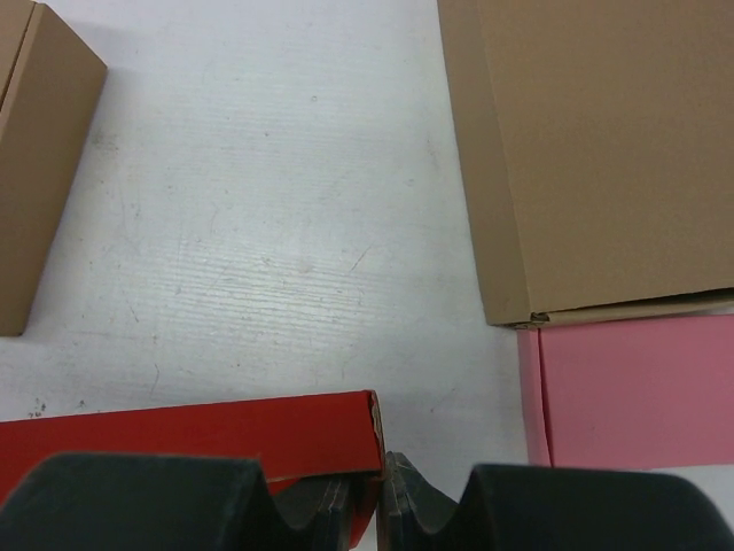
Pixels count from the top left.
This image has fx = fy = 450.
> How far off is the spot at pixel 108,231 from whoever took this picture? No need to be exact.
0.28m
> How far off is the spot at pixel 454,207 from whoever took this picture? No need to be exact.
0.28m
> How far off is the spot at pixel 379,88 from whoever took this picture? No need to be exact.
0.29m
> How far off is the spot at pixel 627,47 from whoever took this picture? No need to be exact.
0.23m
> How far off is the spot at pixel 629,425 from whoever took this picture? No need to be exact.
0.24m
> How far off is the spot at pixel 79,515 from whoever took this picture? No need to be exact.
0.04m
